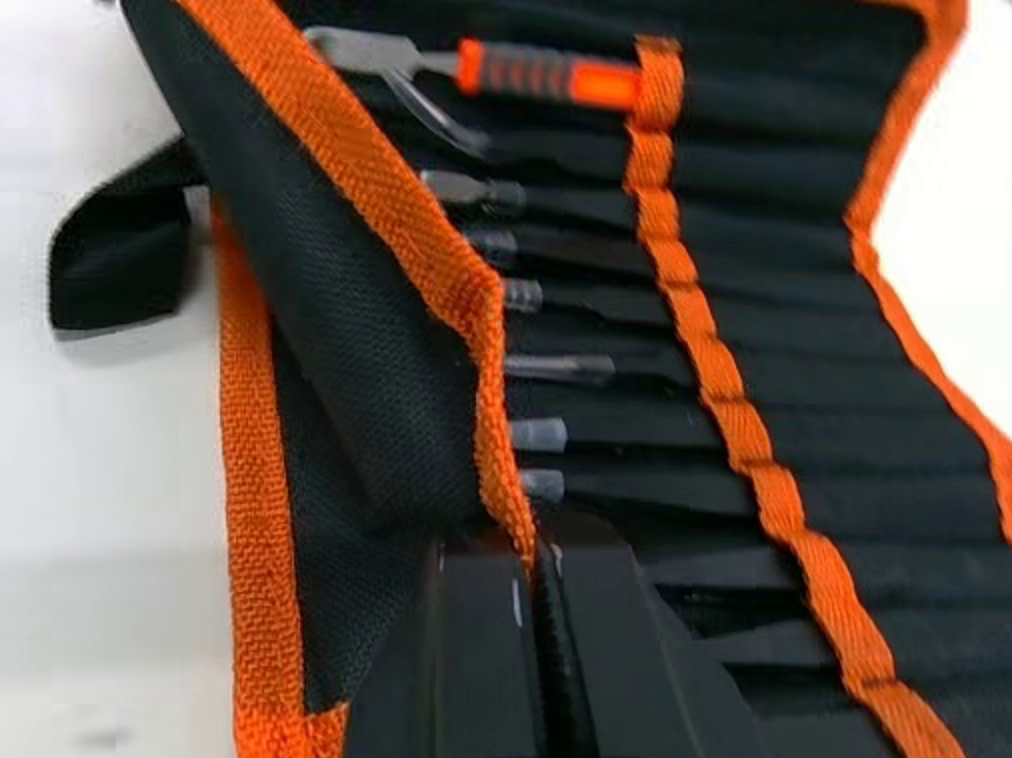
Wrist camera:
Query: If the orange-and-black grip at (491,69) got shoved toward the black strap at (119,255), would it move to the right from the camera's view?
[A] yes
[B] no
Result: B
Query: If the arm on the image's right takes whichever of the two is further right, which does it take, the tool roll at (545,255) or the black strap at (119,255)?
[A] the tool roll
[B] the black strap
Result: A
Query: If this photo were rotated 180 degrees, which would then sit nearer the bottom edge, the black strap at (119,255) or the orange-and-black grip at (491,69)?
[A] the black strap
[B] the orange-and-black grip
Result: B
